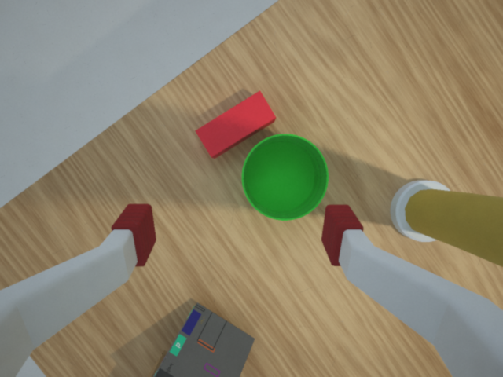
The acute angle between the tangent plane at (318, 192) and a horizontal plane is 88 deg.
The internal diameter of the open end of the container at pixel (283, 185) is 107mm.
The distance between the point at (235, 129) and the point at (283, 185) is 111mm.
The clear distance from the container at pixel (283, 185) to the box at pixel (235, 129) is 18mm.
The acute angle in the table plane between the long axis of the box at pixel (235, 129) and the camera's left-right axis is 31 deg.
